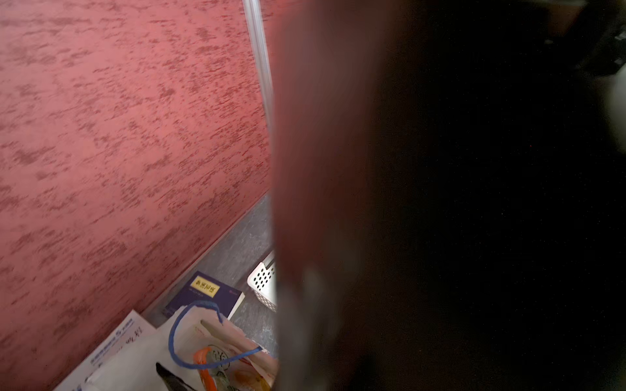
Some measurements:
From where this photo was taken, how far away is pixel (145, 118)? It's about 52.4 cm away.
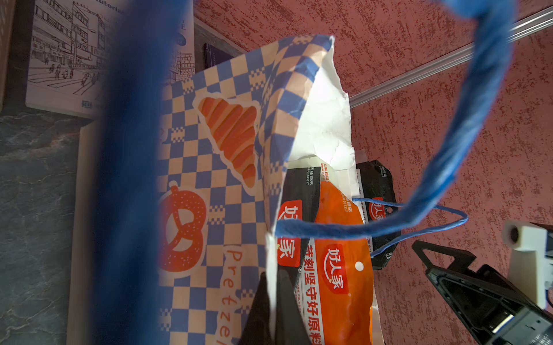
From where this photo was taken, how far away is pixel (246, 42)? It's about 52.0 cm away.
